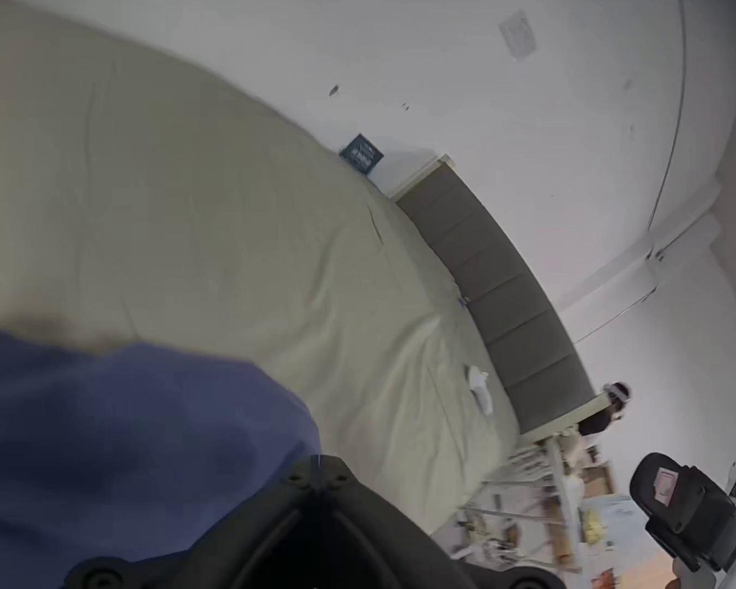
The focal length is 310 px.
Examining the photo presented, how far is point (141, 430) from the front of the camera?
13.1cm

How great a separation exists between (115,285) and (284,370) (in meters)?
0.165

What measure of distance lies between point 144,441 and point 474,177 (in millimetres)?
1779

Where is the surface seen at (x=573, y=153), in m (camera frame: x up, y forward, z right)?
(0.946, 1.662, 1.369)

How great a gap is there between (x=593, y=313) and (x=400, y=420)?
15.120 feet

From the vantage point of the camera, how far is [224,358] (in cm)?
22.2

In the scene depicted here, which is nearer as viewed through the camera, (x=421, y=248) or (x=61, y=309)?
(x=61, y=309)

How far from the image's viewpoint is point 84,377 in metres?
0.119

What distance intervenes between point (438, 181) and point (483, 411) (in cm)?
98.4

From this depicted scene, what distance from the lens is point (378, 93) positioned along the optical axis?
1.037 metres

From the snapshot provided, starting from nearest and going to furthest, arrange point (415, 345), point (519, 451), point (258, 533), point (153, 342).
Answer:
point (258, 533) < point (153, 342) < point (415, 345) < point (519, 451)

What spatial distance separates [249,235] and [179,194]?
9.6cm

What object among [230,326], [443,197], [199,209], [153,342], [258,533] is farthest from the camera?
[443,197]

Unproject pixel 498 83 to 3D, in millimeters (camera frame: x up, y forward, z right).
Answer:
(951, 1137, 608)

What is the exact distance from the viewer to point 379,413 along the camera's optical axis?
0.364m

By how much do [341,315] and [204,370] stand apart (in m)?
0.235

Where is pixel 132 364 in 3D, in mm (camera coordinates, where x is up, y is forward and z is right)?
(-41, 154, -147)

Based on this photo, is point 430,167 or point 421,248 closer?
point 421,248

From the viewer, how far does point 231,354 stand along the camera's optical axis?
0.232 metres

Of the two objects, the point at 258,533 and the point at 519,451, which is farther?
the point at 519,451

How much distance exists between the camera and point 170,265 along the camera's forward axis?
0.228 metres

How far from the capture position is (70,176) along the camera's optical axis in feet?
0.576

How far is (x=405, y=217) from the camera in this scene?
50.52 inches
